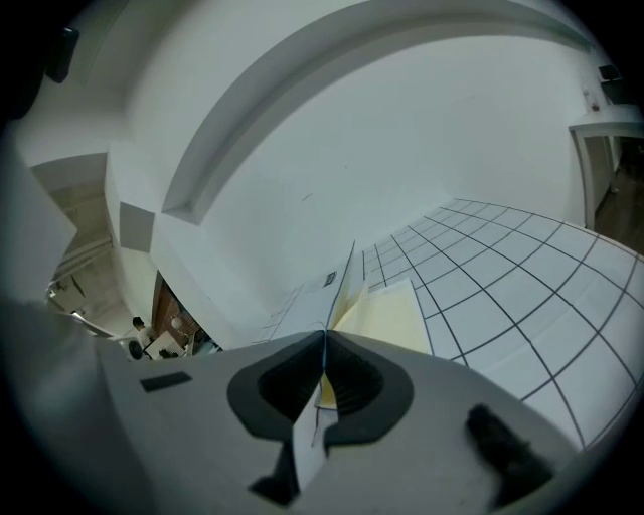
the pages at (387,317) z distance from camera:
225 mm
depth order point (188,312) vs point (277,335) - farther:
Point (188,312)
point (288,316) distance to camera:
468 mm
